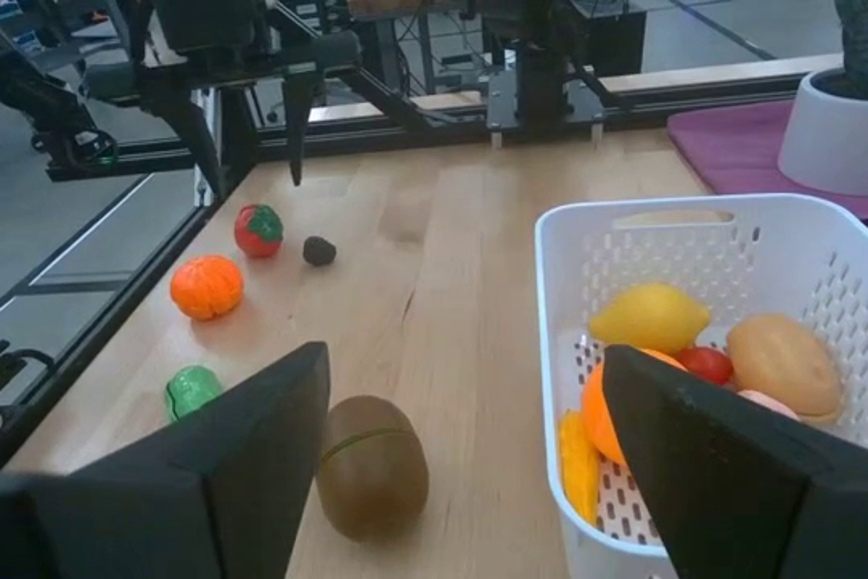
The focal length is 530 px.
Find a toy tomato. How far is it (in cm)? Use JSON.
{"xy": [257, 222], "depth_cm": 43.8}
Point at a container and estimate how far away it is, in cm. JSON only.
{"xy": [762, 251], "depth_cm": 28.5}
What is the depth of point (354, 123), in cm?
63.2
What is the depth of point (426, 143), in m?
0.599
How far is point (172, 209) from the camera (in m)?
2.456
